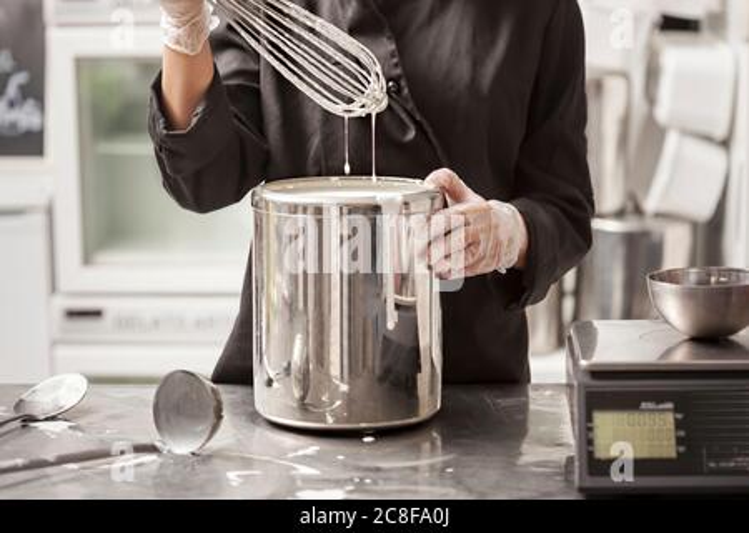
What's the minimum gripper opening that fits around the white latex glove at <473, 232>? In cm, please. Return JSON.
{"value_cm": 10}

What length does the scale display screen have? In cm, please. Return JSON.
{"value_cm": 7}

Can you tell whether the stainless steel pot at <345, 303> is broader than 9.4 cm? Return JSON.
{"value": true}

Looking at this photo, what's the depth of the white latex glove at <473, 232>? In cm, please. Return JSON.
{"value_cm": 200}

